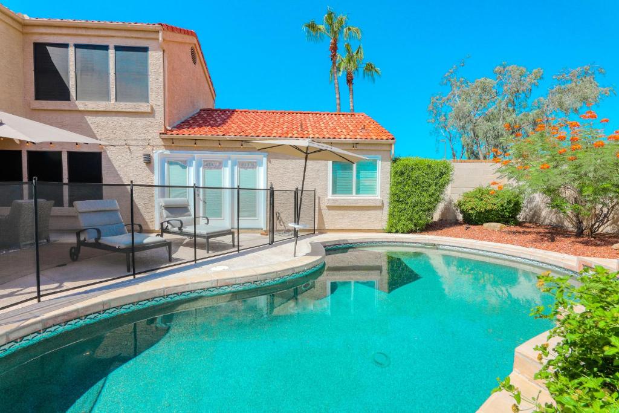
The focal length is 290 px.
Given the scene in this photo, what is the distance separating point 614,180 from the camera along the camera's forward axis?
26.7 ft

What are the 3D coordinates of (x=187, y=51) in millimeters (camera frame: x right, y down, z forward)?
(-4771, -6031, 11398)

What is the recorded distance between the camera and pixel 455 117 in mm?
26750

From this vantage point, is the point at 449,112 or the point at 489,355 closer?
the point at 489,355

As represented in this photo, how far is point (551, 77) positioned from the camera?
980 inches

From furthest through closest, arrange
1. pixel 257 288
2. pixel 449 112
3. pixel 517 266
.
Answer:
pixel 449 112, pixel 517 266, pixel 257 288

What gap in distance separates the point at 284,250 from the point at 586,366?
269 inches

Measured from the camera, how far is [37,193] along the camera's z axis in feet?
13.8

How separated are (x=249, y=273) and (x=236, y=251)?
2092 millimetres

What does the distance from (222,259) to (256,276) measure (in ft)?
5.08

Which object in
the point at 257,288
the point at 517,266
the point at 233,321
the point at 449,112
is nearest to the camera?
the point at 233,321

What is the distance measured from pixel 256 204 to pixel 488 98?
2505cm

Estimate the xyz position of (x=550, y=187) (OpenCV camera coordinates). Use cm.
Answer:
(749, -60, 907)

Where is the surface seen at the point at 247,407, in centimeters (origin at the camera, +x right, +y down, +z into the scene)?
(-59, 192, 279)

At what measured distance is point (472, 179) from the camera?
12719 millimetres

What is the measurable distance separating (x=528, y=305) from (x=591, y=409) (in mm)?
5161

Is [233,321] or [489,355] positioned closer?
[489,355]

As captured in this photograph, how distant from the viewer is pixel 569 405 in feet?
4.10

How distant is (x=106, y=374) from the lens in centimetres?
321

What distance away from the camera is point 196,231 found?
7094 mm

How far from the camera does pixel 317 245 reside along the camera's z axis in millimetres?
8461

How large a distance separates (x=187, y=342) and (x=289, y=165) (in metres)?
7.66

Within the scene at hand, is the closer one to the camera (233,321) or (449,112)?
(233,321)
